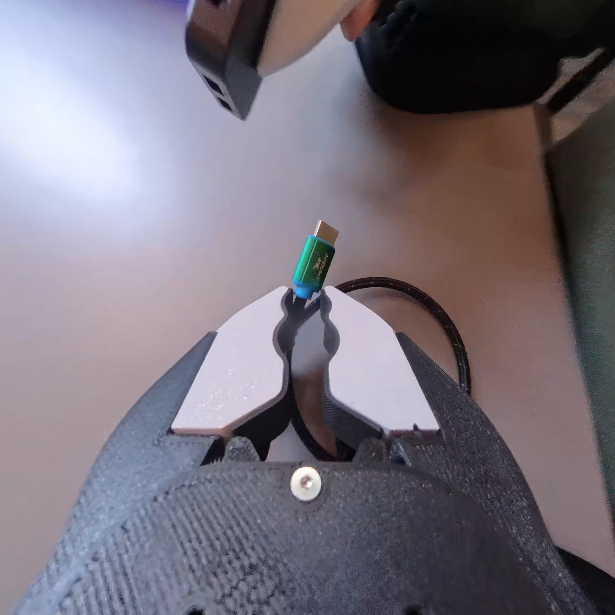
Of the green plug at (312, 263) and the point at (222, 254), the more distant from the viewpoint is the point at (222, 254).
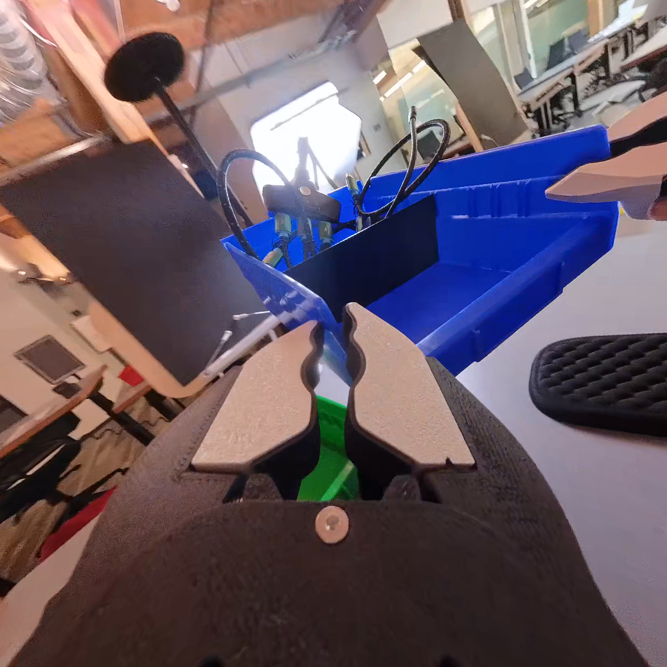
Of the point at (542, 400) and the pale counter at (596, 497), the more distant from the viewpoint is the point at (542, 400).
